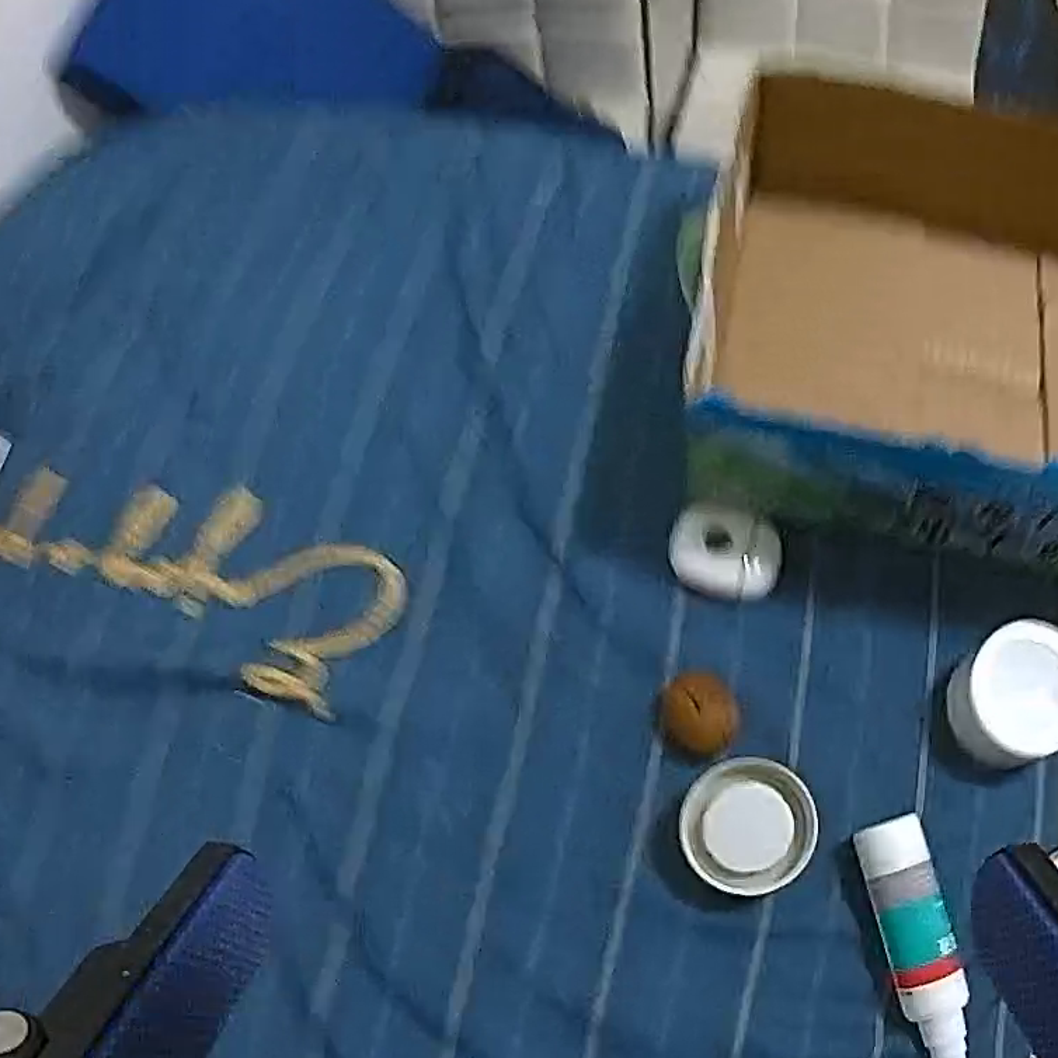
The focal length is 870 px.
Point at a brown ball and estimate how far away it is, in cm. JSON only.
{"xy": [699, 717], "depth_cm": 39.3}
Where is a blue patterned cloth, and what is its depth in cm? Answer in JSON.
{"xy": [505, 1033], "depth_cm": 36.2}
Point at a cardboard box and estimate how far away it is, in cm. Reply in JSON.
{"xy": [964, 330], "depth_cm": 47.3}
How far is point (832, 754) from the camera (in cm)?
40.0
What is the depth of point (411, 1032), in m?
0.363
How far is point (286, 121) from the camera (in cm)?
54.6
